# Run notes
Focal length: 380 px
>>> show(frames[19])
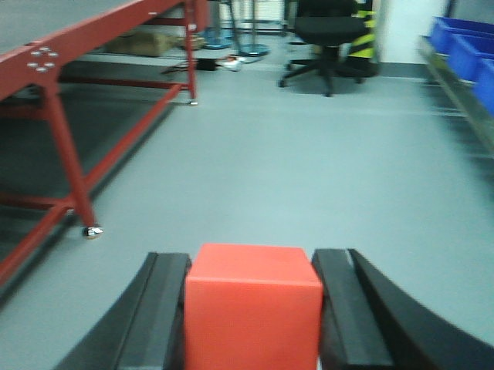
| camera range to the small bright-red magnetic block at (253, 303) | 0.09 m |
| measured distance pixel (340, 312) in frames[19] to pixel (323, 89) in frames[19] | 2.89 m |
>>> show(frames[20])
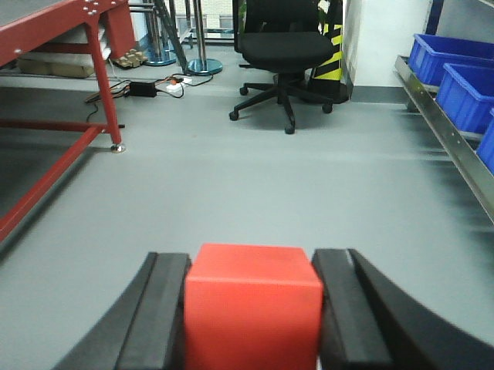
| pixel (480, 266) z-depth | 1.37 m |
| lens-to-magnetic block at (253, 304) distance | 0.09 m |
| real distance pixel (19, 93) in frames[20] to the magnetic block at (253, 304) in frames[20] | 3.20 m |
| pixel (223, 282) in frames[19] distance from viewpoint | 0.09 m |
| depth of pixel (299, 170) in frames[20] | 1.88 m |
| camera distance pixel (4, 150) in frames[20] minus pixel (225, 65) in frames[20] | -1.09 m |
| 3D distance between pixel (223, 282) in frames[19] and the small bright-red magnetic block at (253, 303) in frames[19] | 0.01 m |
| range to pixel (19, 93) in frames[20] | 2.78 m |
